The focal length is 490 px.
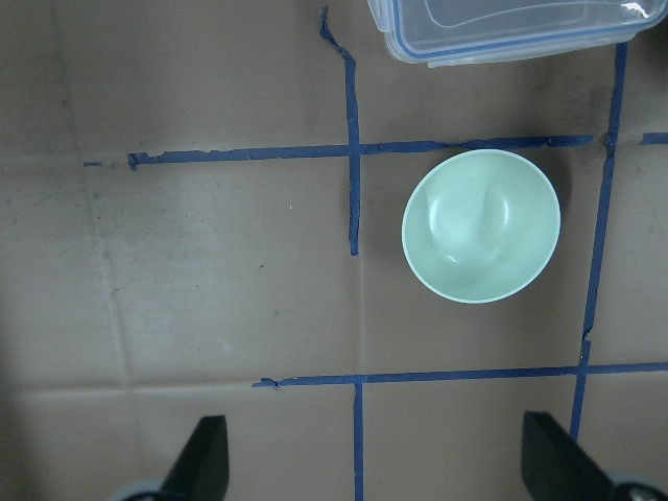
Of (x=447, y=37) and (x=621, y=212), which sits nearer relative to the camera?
(x=447, y=37)

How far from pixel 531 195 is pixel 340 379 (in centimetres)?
25.9

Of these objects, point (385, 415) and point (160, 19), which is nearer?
point (160, 19)

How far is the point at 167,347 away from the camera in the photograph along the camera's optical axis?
0.49 m

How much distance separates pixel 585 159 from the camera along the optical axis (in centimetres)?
44.3

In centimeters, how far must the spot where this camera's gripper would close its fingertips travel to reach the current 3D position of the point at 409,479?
43.7

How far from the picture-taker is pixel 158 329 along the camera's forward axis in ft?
1.60

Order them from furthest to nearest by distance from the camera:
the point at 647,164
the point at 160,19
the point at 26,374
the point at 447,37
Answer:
the point at 26,374 → the point at 647,164 → the point at 160,19 → the point at 447,37

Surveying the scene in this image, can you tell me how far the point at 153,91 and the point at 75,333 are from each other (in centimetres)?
25.3

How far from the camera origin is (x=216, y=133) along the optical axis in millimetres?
433

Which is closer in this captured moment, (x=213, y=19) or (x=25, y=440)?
(x=213, y=19)

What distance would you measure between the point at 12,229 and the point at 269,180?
0.25 meters

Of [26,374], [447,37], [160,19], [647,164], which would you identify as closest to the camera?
[447,37]

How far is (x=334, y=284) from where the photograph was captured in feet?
1.56

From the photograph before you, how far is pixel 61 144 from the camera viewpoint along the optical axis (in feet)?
1.42

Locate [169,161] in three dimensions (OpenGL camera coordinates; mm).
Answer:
(-150, 81, -439)

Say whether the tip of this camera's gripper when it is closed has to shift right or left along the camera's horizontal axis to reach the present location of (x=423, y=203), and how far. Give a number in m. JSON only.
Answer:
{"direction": "right", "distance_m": 0.067}

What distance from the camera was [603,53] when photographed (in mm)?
417

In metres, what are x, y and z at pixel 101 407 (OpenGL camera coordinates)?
(-0.248, -0.166, -0.513)

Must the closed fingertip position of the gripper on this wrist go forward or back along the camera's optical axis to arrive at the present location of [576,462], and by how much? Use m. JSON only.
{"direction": "back", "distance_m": 0.045}

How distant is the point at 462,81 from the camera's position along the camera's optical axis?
42.3cm

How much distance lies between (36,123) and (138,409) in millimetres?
299

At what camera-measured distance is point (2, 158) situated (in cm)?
43.6

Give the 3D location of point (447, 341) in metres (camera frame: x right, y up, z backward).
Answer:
(0.113, -0.093, -0.494)

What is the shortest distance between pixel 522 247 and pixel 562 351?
0.14 metres

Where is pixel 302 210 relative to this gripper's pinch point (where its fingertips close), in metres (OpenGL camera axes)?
(-0.044, 0.095, -0.294)

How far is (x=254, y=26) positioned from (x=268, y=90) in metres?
0.05
